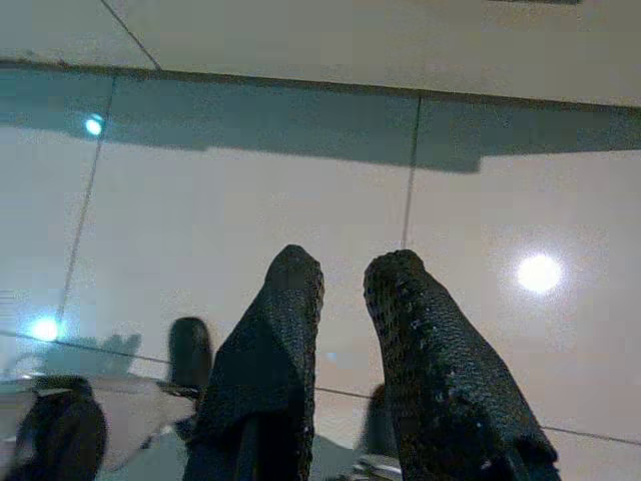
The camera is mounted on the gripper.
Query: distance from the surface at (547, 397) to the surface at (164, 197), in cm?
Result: 68.5 cm
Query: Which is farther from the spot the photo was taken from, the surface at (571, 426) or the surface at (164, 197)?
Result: the surface at (164, 197)
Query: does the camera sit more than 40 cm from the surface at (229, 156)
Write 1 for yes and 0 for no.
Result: 1
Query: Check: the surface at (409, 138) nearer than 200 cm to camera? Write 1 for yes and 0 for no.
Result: 1
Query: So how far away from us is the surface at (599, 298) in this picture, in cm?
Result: 61.0 cm
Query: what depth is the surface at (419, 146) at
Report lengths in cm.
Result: 66.7 cm
